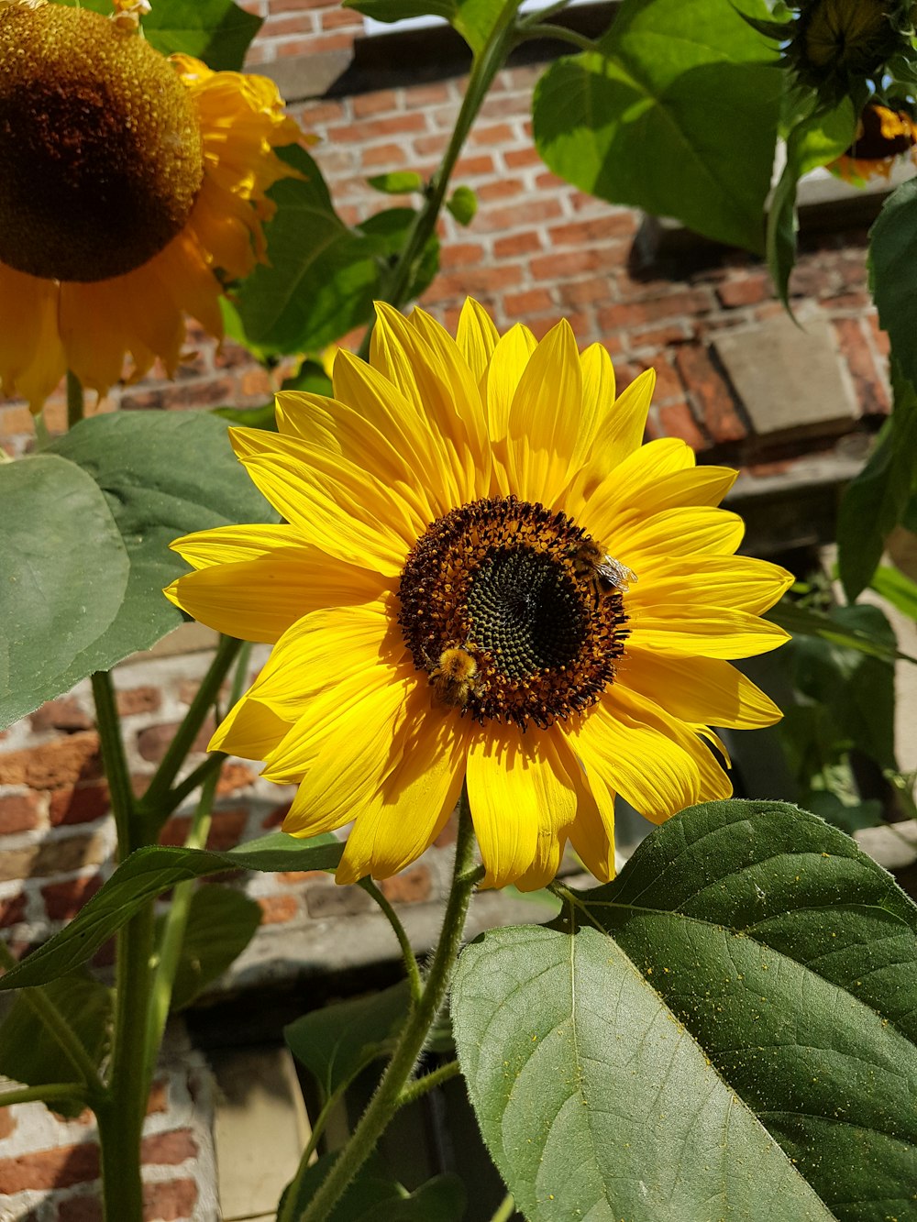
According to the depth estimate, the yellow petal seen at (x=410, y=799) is 33.6 cm from the camera.
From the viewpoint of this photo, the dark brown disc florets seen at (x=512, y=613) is 38.1 cm away.
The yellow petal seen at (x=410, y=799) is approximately 1.6 cm in width.
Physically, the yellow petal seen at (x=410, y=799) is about 4.3 cm in length.
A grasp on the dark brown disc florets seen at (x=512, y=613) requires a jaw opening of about 5.4 cm.
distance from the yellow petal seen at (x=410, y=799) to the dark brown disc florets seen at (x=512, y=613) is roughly 6.7 cm
